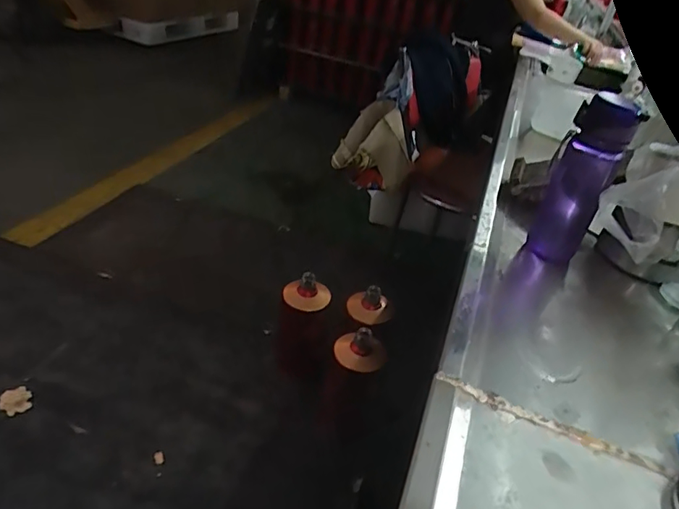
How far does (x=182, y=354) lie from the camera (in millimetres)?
924

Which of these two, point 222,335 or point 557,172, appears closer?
point 557,172

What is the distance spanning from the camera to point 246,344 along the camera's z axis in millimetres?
953

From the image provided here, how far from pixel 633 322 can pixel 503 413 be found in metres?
0.323

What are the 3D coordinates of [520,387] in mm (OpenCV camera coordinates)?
(192, 141, 545)

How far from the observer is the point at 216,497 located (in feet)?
2.437

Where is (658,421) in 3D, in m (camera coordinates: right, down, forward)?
(0.334, 0.175, 0.538)

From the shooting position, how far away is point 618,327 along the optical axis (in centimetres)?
68.7

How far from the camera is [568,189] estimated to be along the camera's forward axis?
0.695 m

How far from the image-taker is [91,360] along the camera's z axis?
0.892 m

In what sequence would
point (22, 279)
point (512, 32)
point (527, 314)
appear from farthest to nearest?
point (512, 32) → point (22, 279) → point (527, 314)

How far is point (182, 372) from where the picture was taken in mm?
902

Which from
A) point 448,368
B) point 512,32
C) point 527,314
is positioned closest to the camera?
point 448,368

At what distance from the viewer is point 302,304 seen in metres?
0.848

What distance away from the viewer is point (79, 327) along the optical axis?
963 millimetres

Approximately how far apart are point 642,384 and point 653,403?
3.4 cm

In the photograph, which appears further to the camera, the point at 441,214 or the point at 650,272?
the point at 441,214

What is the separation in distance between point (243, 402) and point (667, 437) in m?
0.606

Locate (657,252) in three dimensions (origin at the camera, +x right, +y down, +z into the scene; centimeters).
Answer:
(43.1, -0.2, 69.6)

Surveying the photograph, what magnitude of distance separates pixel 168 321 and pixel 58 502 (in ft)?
1.156

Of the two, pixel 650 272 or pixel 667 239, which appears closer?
pixel 667 239

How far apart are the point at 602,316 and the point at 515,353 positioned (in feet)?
0.626

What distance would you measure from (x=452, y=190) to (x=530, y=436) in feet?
4.415
